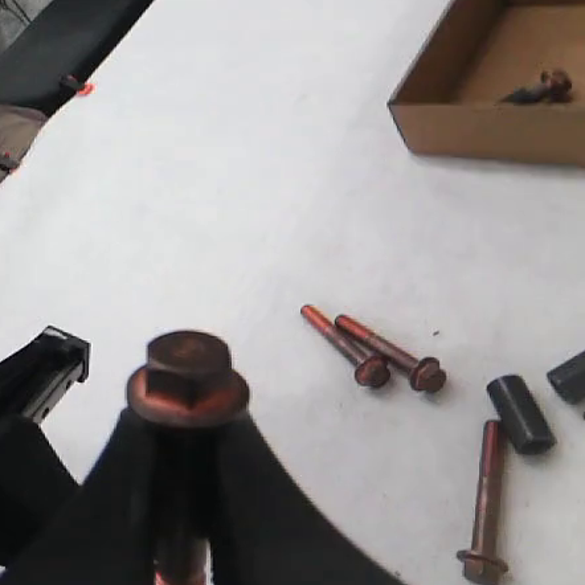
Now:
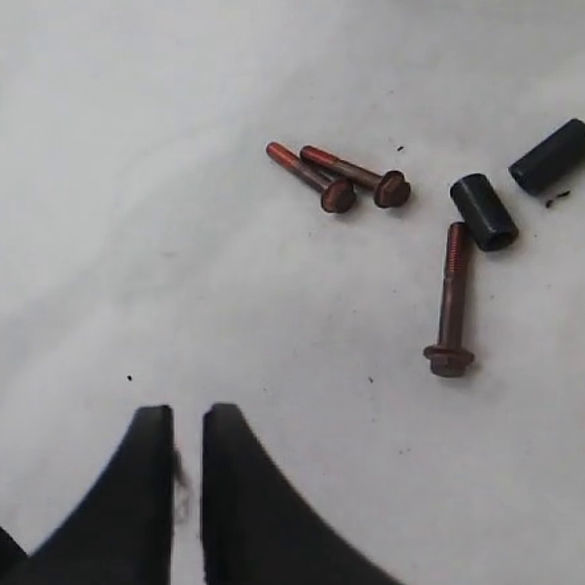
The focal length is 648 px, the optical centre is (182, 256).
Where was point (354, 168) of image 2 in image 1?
[389, 347]
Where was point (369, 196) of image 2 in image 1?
[404, 377]
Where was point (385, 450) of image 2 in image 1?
out of view
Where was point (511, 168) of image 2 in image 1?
[549, 375]
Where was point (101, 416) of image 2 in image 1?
hidden
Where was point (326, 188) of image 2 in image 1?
[361, 362]
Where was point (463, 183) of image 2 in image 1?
[501, 382]
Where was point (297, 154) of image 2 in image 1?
[332, 321]
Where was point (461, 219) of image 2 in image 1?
[497, 417]
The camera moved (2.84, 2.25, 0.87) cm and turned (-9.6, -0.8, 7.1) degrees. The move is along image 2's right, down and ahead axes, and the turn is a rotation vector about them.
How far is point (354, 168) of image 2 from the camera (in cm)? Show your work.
Match in image 1: (389, 347)
Lens distortion: small
With the camera's turn undone = (389, 347) rotated by (9.6, 0.8, -7.1) degrees = (401, 212)
Parallax in x = 401 - 354 = 47 px
Pixels from centre = 401 - 182 = 219 px
Depth = (focal length × move right - pixels from centre × move ahead) / parallax = (648 × 2.84 - 219 × 0.87) / 47 = (1840.32 - 190.53) / 47 = 1649.79 / 47 = 35.1 cm
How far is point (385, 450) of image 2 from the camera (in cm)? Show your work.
Match in image 1: out of view, so can't triangulate
Depth by eye ≈ 29.8 cm
